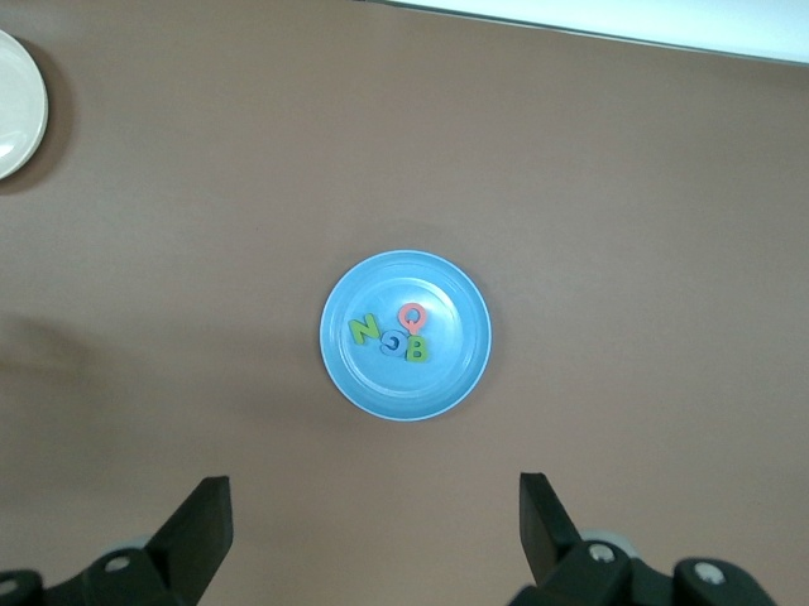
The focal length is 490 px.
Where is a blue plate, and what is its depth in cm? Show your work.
Pixel: (379, 385)
Opposite edges: (345, 396), (465, 275)
Span in pixels = sqrt((465 - 345)^2 + (396 - 275)^2) = 170 px
Actual span ≈ 19.9 cm
Distance = focal length * actual span / span in pixels = 490 * 19.9 / 170 = 57.4 cm
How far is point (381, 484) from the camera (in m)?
0.59
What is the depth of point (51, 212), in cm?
60.3
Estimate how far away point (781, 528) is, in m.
0.57
